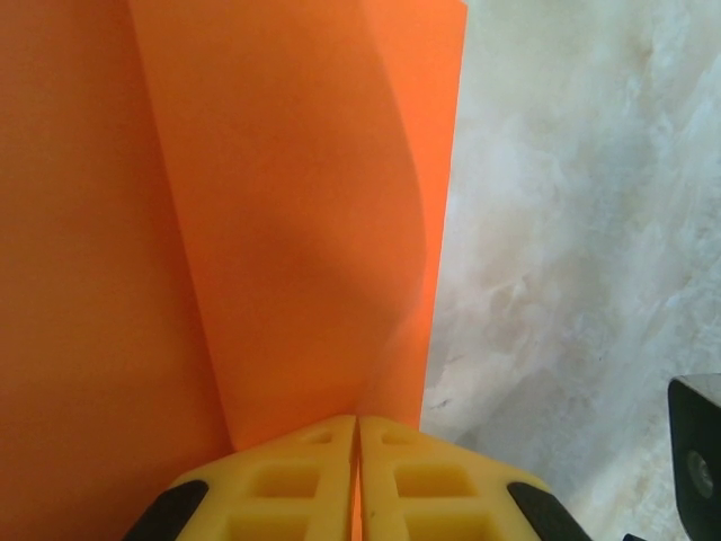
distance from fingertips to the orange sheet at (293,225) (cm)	5
